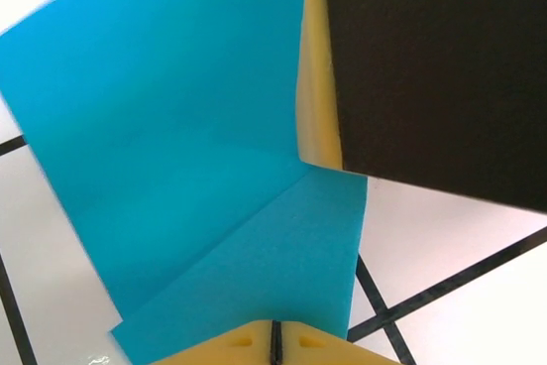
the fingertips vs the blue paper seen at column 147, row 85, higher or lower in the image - lower
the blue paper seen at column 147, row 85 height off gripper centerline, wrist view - 1.9 in up
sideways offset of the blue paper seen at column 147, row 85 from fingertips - 1.7 in to the left
